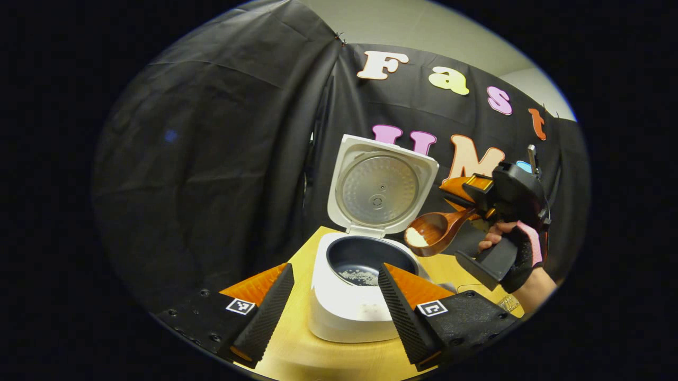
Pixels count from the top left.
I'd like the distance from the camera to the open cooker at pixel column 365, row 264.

approximately 41.3 centimeters

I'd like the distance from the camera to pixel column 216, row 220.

approximately 41.2 centimeters

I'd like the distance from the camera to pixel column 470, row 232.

approximately 67.3 centimeters

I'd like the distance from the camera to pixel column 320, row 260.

approximately 27.9 centimeters

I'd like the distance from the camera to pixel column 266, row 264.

approximately 71.7 centimeters

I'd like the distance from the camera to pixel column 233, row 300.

approximately 6.3 centimeters

